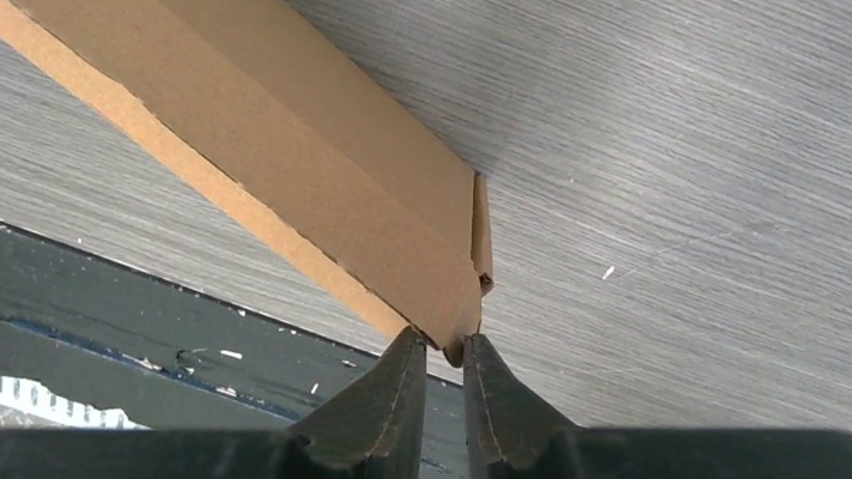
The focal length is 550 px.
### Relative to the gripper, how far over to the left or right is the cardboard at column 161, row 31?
Left 7.6 cm.

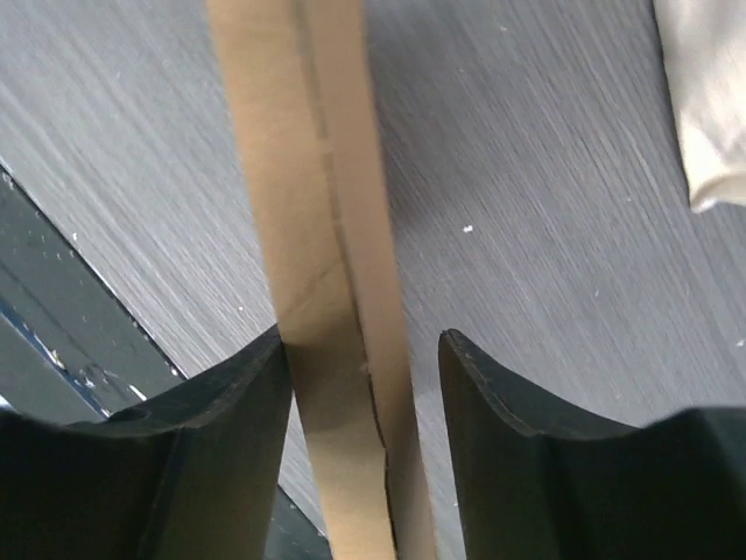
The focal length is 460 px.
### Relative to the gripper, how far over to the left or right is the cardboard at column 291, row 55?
Left 1.4 cm.

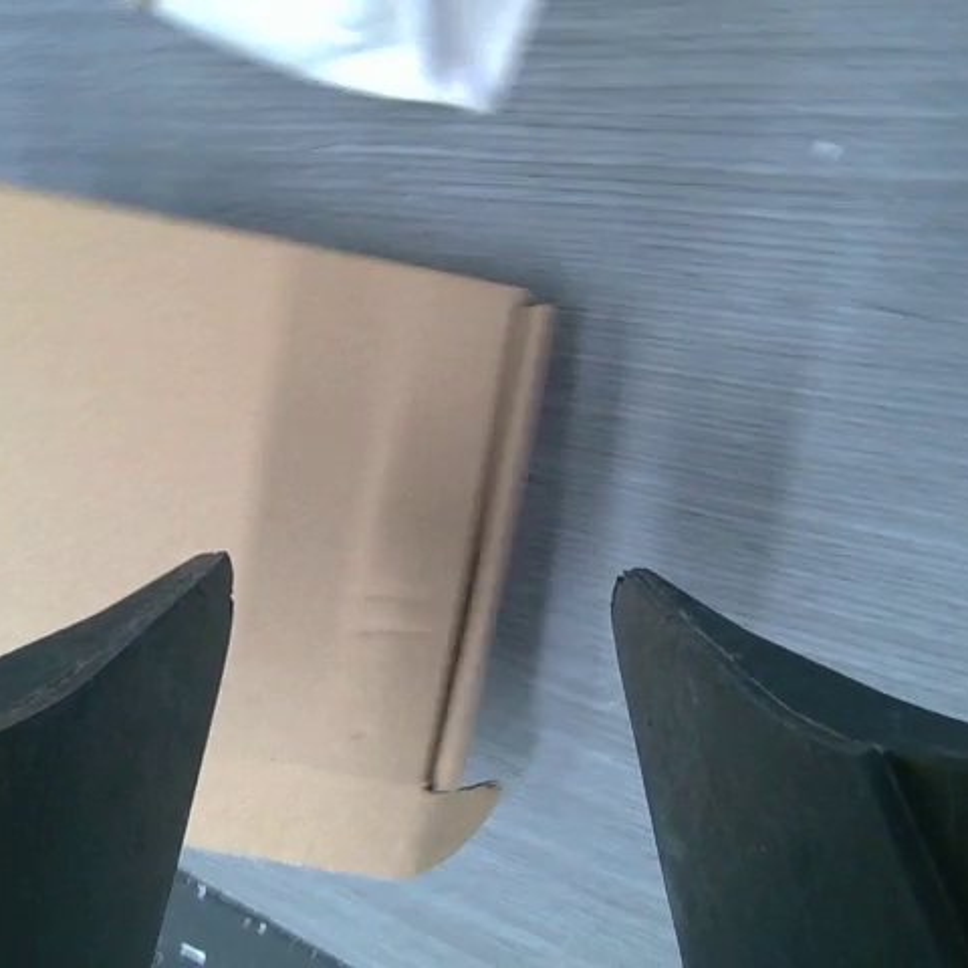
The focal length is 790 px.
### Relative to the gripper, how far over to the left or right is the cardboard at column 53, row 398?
Left 10.4 cm.

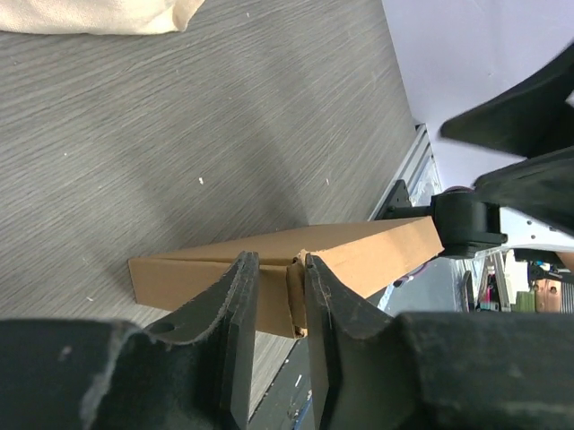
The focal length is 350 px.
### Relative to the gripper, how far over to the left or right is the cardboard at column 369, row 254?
Right 5.1 cm.

